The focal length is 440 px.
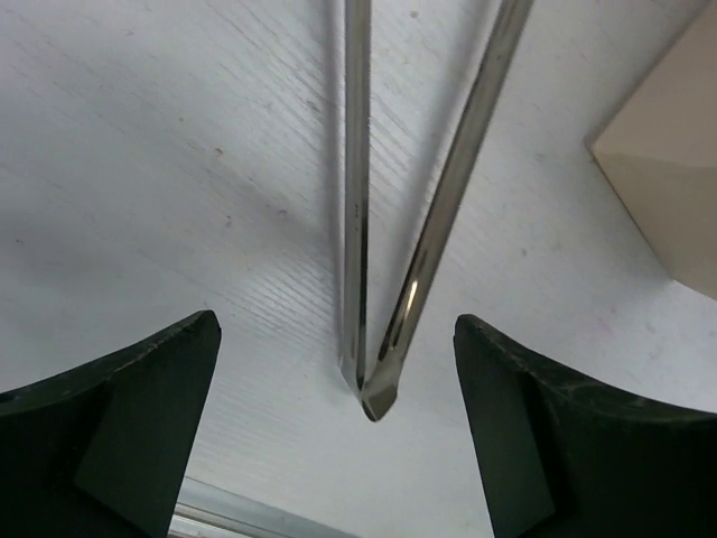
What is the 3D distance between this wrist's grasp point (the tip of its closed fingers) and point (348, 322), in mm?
60

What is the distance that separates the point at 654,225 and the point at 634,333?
0.265 ft

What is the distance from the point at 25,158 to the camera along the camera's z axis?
0.152m

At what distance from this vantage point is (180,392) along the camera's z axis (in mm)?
122

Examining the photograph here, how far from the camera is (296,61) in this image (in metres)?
0.165

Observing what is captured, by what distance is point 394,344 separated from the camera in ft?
0.708

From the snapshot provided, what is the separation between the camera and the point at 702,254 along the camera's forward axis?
0.210 metres

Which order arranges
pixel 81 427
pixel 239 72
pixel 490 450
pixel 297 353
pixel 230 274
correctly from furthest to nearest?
pixel 297 353 > pixel 230 274 > pixel 239 72 > pixel 490 450 > pixel 81 427

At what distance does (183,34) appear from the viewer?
0.152 meters

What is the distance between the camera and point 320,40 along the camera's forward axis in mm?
164

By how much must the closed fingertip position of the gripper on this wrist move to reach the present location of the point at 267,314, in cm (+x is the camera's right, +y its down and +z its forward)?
(-3.2, 0.2, 4.8)

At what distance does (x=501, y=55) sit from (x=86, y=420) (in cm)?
19.5

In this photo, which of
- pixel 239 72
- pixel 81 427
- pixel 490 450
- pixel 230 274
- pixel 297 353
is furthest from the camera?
pixel 297 353

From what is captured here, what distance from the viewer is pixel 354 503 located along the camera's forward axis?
0.834 feet

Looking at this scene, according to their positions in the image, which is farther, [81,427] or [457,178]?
[457,178]

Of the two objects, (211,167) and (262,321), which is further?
(262,321)

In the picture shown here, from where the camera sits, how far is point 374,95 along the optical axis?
0.177 m

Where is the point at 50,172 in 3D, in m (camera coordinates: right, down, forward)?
(-0.107, -0.036, 0.155)

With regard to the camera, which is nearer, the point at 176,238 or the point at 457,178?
the point at 176,238

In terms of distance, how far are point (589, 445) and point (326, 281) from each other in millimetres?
144

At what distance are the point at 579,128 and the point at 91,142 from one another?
8.27 inches

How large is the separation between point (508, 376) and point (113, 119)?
153 millimetres

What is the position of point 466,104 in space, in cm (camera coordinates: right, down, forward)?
(5.0, -7.3, 18.9)

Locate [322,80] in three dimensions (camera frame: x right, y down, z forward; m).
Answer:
(-0.011, -0.075, 0.169)

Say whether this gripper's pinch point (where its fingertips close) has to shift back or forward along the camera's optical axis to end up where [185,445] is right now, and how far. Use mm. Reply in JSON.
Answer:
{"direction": "back", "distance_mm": 24}

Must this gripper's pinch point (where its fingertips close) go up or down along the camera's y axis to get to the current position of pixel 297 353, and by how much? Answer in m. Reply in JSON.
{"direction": "down", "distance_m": 0.021}

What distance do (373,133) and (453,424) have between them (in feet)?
0.554
